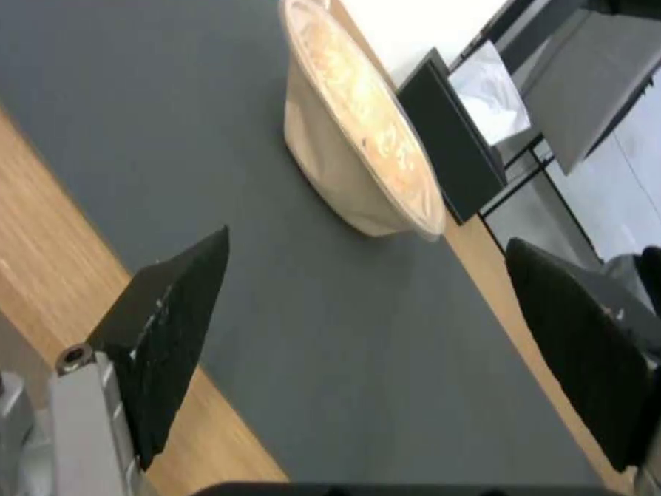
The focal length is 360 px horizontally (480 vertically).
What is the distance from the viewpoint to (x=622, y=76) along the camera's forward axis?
1323mm

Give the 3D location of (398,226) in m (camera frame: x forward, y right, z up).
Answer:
(0.328, 0.062, 0.015)

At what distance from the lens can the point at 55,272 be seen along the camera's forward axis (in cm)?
17.3

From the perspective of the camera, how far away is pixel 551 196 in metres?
2.584

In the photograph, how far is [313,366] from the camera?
0.850 feet

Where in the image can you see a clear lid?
(353,131)

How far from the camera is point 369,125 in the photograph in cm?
38.8

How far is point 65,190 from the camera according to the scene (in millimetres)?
190

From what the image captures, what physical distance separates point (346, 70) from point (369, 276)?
160 mm

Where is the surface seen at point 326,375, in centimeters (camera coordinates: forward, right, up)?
(26.2, -0.2, -7.0)

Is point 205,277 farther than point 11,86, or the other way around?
point 11,86

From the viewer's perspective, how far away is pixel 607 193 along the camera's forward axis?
2.389 meters

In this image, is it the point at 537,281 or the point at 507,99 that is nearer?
the point at 537,281

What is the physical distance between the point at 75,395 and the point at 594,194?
301.6cm

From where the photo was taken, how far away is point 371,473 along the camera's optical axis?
255 millimetres

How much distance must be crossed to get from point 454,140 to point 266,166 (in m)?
0.361

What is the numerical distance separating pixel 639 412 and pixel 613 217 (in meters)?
3.019

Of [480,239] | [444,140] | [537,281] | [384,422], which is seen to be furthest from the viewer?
[480,239]
